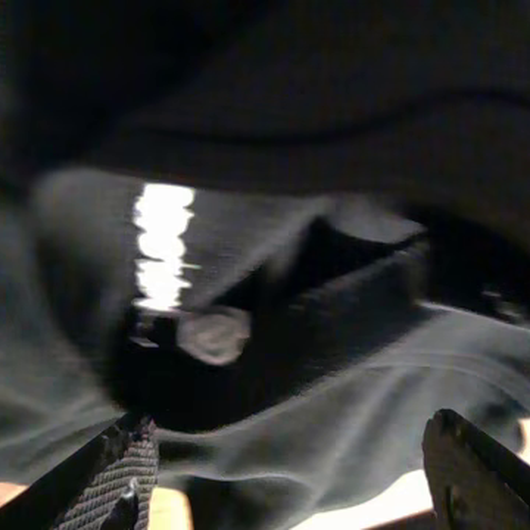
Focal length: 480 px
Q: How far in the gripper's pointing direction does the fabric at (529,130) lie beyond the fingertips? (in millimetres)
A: about 31 mm
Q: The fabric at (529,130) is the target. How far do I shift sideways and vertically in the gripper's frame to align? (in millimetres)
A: right 50 mm / up 54 mm
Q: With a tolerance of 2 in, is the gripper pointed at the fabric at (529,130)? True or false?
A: false
